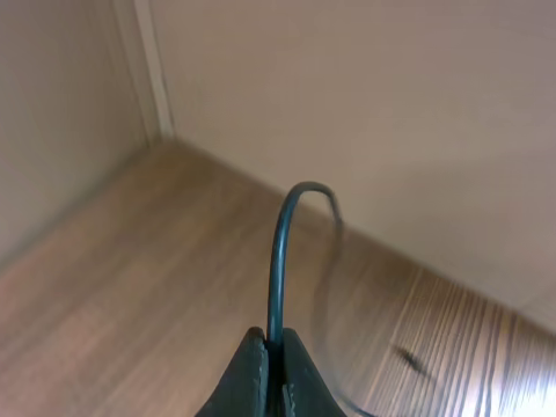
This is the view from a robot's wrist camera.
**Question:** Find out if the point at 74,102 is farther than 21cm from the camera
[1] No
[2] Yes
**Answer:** [2]

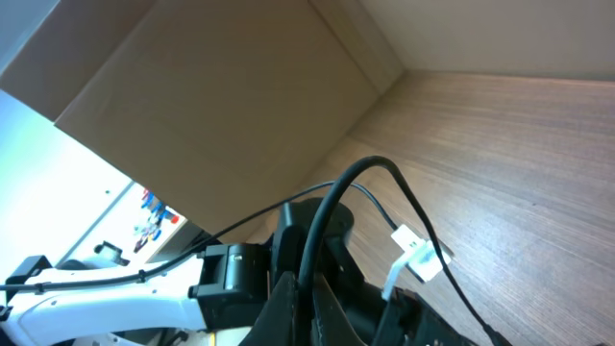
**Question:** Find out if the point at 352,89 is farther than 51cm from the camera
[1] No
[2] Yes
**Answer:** [2]

